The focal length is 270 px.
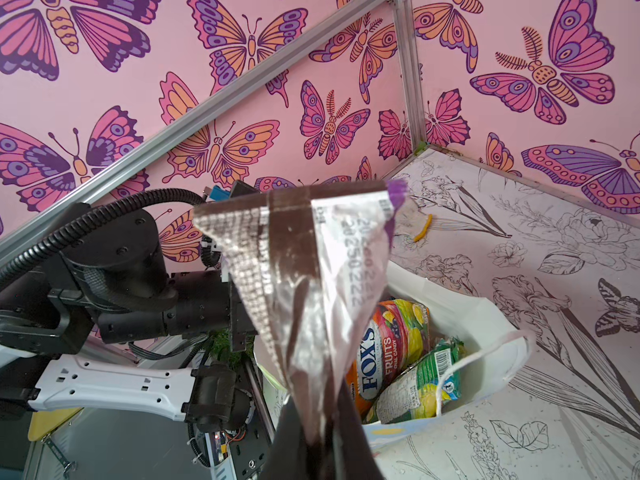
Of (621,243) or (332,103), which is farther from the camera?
(332,103)

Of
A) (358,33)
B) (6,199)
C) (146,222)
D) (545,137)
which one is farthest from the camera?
(358,33)

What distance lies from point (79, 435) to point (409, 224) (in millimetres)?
917

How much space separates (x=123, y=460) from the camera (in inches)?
22.38

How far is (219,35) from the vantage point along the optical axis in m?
0.49

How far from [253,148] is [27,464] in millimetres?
893

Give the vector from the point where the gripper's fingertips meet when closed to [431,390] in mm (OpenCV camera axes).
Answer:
(114, 93, 182)

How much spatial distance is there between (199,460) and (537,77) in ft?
3.01

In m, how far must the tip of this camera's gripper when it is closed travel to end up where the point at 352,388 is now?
0.27

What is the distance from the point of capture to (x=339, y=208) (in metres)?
0.07

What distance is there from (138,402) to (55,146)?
0.42m

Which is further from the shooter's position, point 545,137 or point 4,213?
point 545,137

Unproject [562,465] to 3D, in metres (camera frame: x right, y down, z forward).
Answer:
(0.304, 0.264, 0.350)

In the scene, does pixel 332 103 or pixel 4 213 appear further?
pixel 332 103

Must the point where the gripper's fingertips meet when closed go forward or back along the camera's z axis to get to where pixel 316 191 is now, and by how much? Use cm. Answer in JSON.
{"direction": "back", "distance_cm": 2.0}

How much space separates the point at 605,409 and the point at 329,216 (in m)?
0.52

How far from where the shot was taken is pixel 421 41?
655mm

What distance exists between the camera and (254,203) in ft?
0.24

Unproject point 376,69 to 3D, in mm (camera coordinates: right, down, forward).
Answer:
(142, -404, 679)

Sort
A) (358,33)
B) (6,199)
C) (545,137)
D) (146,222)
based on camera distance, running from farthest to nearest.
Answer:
(358,33)
(545,137)
(6,199)
(146,222)

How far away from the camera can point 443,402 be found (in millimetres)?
269

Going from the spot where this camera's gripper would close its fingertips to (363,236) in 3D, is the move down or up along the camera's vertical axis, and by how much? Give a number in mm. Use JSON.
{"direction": "up", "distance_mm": 49}

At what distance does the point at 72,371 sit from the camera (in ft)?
1.25

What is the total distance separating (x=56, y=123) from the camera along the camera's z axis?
0.44 metres

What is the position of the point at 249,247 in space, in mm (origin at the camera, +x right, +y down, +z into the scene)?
(-18, 2, 70)

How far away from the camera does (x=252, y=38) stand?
0.52 metres

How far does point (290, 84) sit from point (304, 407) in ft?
2.10
